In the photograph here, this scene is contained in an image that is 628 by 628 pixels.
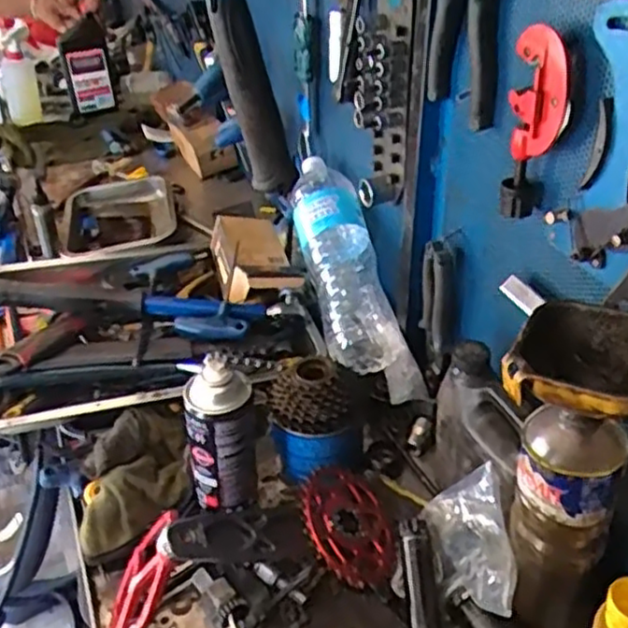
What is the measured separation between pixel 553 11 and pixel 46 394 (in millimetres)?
638

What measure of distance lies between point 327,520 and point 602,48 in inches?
18.58

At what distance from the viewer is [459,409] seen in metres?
0.653

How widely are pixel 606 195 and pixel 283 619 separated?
0.456 m

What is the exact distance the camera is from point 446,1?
63.2cm

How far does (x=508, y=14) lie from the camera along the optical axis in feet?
1.871

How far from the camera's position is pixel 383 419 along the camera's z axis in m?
0.817

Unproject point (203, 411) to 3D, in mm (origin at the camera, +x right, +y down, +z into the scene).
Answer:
(-103, 91, 670)

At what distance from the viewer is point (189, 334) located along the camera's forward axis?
847 millimetres

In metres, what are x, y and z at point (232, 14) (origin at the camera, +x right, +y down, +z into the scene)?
(-0.065, -0.237, 0.554)

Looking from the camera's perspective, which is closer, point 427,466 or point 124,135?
point 427,466

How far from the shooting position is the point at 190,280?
0.994 m

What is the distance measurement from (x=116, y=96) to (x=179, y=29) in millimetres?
396

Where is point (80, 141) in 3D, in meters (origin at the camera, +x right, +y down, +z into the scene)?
(-0.532, -0.394, 1.623)

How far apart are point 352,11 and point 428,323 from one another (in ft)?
1.213

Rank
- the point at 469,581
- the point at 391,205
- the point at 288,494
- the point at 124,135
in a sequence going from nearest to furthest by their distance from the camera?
the point at 469,581
the point at 288,494
the point at 391,205
the point at 124,135

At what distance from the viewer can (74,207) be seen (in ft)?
4.474

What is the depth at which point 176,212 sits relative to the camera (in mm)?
1341

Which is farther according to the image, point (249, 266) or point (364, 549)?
point (249, 266)

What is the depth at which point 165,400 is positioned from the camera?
0.804m

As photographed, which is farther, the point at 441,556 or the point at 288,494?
the point at 288,494

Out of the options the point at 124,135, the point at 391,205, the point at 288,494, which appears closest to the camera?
the point at 288,494

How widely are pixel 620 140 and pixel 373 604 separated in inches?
17.80
